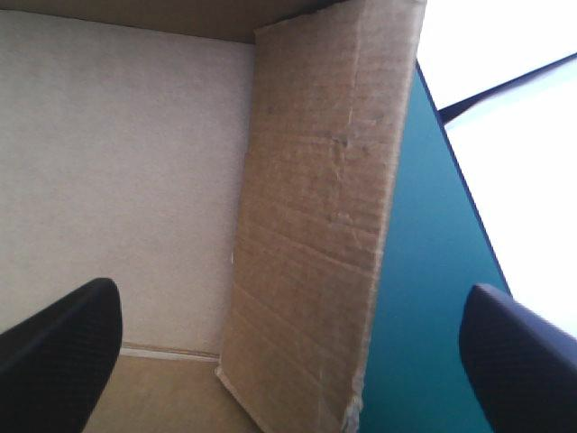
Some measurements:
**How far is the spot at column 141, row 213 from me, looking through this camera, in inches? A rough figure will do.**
The camera is 10 in from the spot at column 141, row 213.

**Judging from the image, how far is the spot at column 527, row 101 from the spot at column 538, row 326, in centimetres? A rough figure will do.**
approx 22 cm

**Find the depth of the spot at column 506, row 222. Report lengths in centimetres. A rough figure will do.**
The depth is 28 cm.

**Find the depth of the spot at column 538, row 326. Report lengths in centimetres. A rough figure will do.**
Its depth is about 10 cm.

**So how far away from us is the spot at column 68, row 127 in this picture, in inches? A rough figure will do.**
10 in, roughly.

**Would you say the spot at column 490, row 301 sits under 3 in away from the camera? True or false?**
False.

